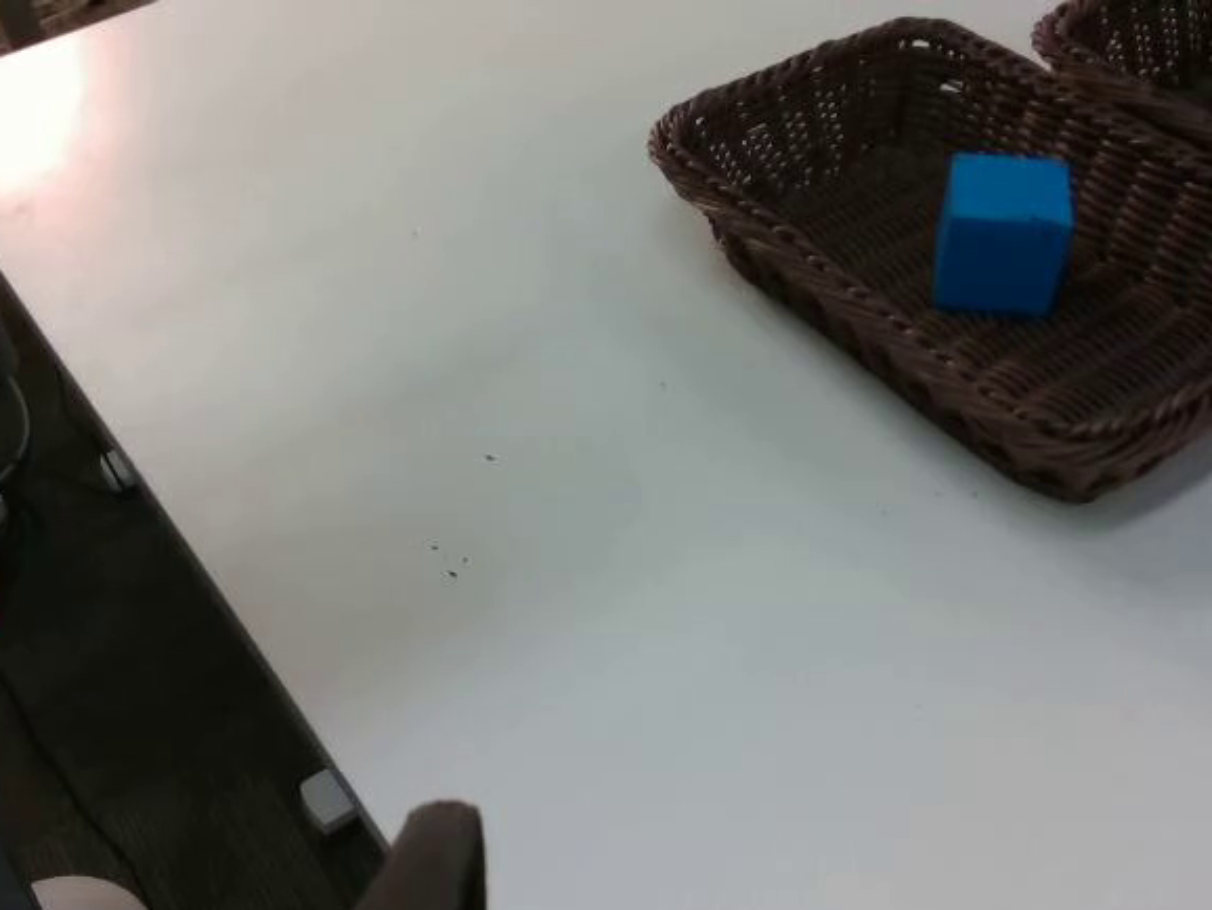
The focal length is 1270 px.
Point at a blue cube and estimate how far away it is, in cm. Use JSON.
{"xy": [1003, 233], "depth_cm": 55.4}
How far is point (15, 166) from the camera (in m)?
0.769
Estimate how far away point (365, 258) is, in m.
0.679
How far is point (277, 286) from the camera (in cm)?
66.9
